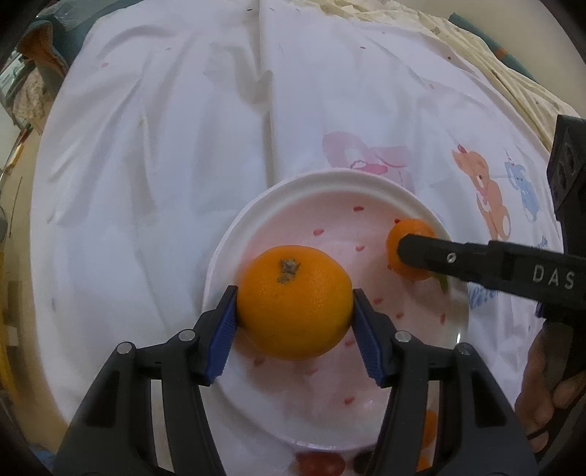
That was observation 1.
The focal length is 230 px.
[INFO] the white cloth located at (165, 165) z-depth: 14.8 cm
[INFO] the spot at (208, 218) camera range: 14.7 cm
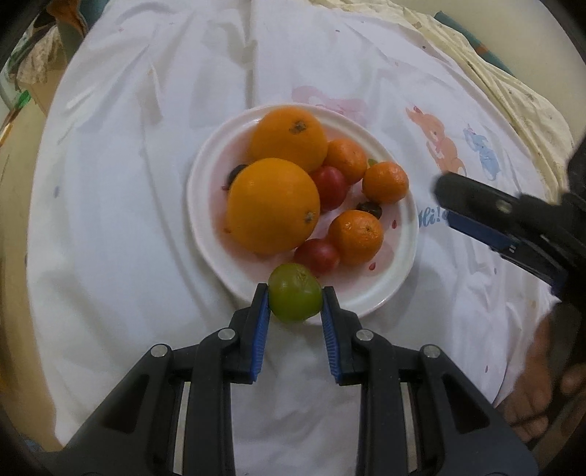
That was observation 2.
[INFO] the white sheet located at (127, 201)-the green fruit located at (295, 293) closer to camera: the green fruit
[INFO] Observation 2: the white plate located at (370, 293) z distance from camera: 16.2 cm
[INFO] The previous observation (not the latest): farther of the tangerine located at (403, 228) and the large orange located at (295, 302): the tangerine
